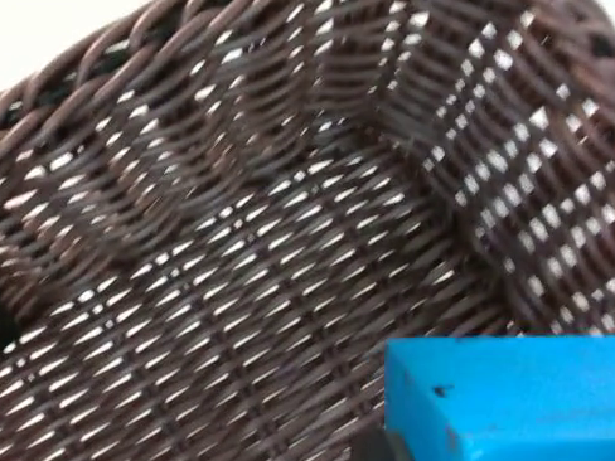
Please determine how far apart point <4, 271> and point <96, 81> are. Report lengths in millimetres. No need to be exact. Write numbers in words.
seventy-two millimetres
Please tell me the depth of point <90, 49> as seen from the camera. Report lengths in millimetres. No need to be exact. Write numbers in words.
one hundred eighty-eight millimetres
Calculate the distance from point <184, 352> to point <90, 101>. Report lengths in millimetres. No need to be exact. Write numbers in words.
one hundred nineteen millimetres
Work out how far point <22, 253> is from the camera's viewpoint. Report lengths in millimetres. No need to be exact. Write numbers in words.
two hundred twenty-seven millimetres
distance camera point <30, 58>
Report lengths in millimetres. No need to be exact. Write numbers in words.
three hundred eighty millimetres
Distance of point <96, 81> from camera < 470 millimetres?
yes
